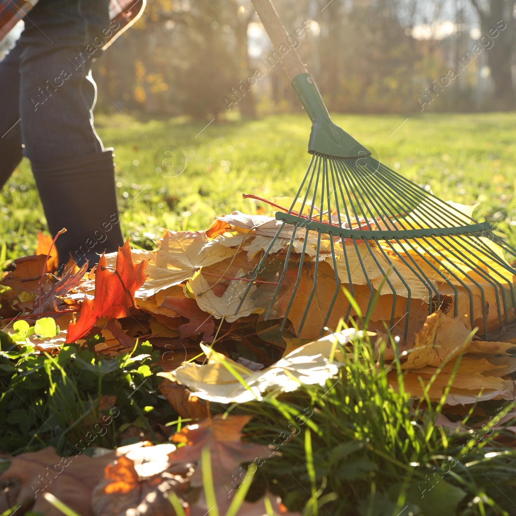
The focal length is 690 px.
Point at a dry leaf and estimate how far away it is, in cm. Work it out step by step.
Location: (265, 378)
Opposite edges: (159, 375), (342, 357)
Span in pixels = sqrt((342 - 159)^2 + (375 - 357)^2) = 184 px
Actual span ≈ 20.4 cm
Distance = focal length * actual span / span in pixels = 690 * 20.4 / 184 = 76.5 cm
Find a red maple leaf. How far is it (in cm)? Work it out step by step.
Location: (110, 292)
Opposite edges: (69, 343), (143, 260)
Span in pixels = sqrt((143 - 69)^2 + (343 - 260)^2) = 111 px
Actual span ≈ 14.8 cm
Distance = focal length * actual span / span in pixels = 690 * 14.8 / 111 = 92.0 cm
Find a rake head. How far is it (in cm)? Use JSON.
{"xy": [383, 255], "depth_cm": 100.4}
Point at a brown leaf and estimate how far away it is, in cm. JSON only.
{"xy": [464, 380], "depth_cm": 85.3}
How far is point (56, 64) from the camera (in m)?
1.185
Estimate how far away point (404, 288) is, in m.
0.962
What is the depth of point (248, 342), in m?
0.966
